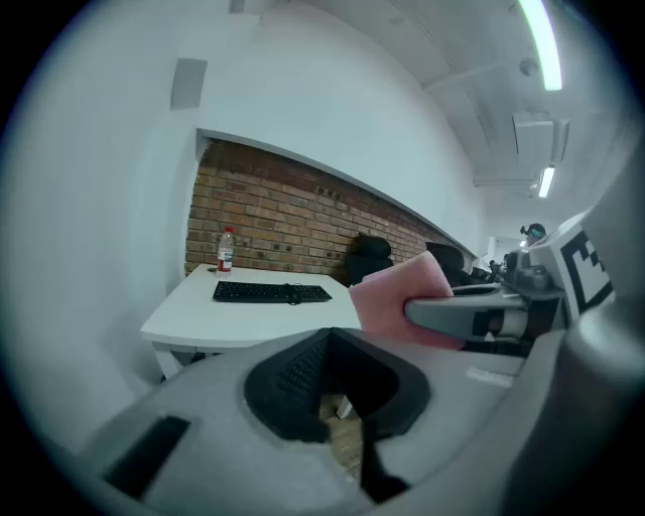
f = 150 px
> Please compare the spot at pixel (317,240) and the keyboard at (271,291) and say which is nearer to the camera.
the keyboard at (271,291)
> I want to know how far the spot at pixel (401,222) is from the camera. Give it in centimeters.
roughly 138.7 centimeters
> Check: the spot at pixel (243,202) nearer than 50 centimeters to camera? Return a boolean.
false
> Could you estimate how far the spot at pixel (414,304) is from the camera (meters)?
roughly 0.130 meters
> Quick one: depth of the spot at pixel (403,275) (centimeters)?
roughly 14.5 centimeters
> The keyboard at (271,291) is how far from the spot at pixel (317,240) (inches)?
roughly 21.4 inches
